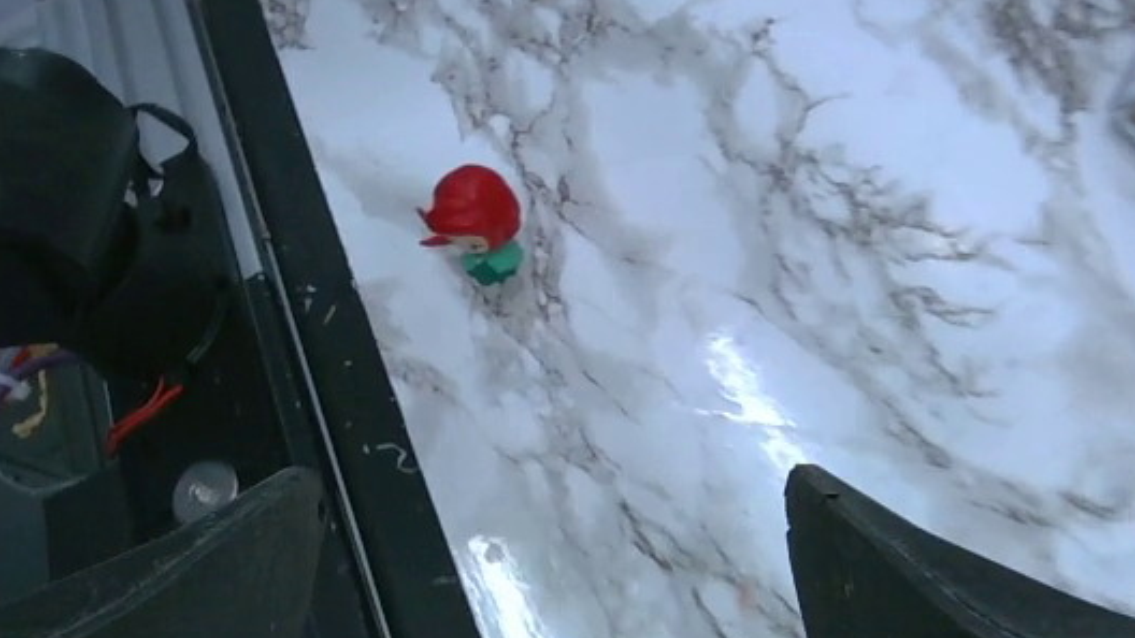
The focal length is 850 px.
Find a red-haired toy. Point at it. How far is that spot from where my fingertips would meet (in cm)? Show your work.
Where the fingertips would meet: pixel (549, 490), depth ≈ 14.9 cm
Red-haired toy: pixel (476, 211), depth ≈ 31.7 cm
Ahead = object depth - fingertip depth = 31.7 - 14.9 = 16.8 cm
Right of the fingertips ≈ -3.5 cm
Down from the fingertips ≈ -8.2 cm
Straight-line distance = sqrt(ahead^2 + right^2 + down^2) = sqrt(16.8^2 + (-3.5)^2 + (-8.2)^2) = 19.0 cm
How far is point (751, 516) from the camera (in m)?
0.295
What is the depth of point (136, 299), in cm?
32.8
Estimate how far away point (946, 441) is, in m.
0.290
